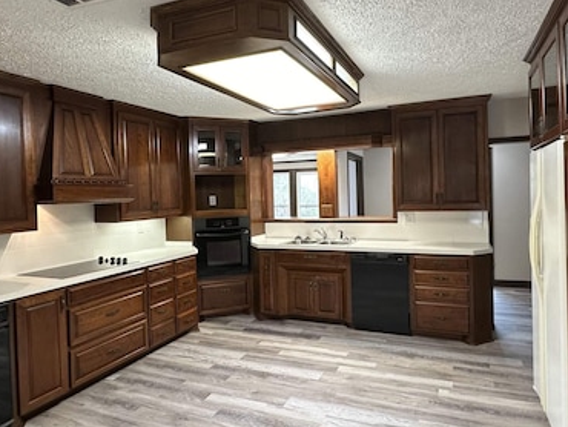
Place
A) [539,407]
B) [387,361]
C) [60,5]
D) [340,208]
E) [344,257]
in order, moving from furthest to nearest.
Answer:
[340,208], [344,257], [387,361], [539,407], [60,5]

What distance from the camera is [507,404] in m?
2.79

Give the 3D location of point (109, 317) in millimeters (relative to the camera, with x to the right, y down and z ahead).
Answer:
(-1465, 867, 3487)

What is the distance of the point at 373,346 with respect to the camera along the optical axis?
3965 millimetres

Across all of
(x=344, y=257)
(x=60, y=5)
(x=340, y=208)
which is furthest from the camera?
(x=340, y=208)

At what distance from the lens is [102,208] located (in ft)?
13.6

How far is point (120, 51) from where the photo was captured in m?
2.51

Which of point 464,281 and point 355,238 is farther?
point 355,238

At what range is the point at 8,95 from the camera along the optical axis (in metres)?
2.99

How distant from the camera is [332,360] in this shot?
3.68 metres

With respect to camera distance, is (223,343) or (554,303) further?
(223,343)

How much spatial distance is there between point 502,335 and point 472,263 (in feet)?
3.00

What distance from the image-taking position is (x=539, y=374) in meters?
2.65

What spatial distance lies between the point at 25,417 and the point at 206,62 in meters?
2.68

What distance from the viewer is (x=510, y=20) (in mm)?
2143

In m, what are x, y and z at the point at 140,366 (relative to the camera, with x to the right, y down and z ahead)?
(-1.28, 1.36, 3.72)

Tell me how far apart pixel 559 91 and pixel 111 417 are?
3430mm

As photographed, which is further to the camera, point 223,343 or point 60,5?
point 223,343

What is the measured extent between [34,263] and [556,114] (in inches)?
158

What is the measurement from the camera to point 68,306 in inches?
123

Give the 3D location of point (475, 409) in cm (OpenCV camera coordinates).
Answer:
(131, 133, 275)

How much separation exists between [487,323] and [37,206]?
4.28 metres

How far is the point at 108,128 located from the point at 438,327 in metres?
3.80
